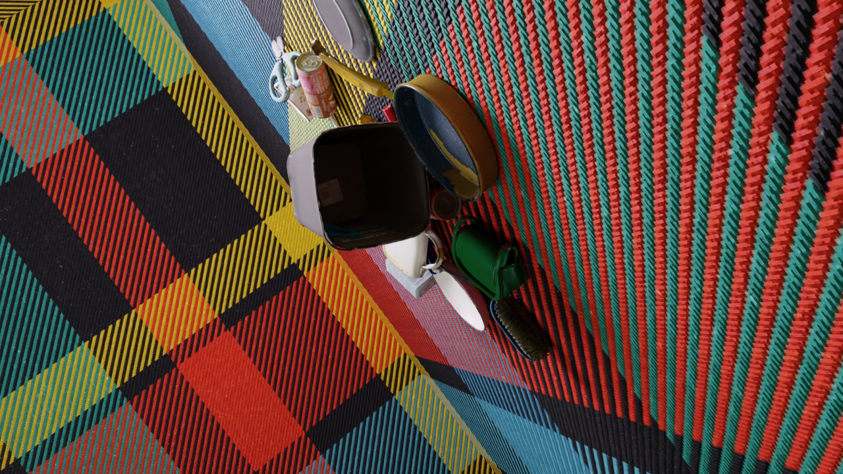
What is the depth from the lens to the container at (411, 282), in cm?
149.1
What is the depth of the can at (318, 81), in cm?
123.9
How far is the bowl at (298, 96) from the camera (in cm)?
137.6
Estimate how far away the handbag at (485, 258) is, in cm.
100.4
